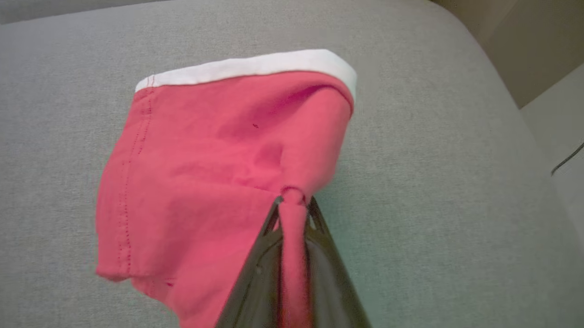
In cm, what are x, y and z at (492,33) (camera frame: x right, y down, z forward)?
(29.8, -19.4, 32.9)

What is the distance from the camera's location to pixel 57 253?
0.182m

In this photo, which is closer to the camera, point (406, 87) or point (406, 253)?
point (406, 253)

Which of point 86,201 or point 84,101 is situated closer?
point 86,201

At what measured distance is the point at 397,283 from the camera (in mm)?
188

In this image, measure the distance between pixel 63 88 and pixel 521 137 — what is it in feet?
1.713

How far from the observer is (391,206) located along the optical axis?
0.213 meters

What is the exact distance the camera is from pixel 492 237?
20.6cm

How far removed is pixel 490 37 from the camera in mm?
334

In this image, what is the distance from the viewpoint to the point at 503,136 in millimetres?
246

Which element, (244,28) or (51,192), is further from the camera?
(244,28)

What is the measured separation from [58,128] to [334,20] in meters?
0.352

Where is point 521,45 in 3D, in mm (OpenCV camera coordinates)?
(364, -188, 346)

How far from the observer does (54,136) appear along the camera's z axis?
0.224 m

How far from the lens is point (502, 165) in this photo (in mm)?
236

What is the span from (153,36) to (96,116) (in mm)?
135

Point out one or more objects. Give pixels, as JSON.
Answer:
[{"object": "garment", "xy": [212, 172]}]

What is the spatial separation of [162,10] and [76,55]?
0.128m
